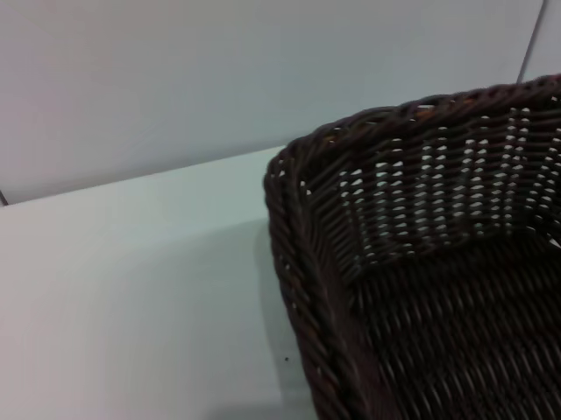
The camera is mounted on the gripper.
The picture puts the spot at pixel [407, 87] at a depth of 17.1 inches.
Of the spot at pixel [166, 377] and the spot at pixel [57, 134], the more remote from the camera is the spot at pixel [57, 134].
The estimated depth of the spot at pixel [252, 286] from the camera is 13.2 inches.
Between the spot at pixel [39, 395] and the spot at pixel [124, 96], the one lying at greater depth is the spot at pixel [124, 96].
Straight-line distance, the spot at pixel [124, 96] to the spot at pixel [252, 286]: 6.0 inches.
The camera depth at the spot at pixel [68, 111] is 13.9 inches.
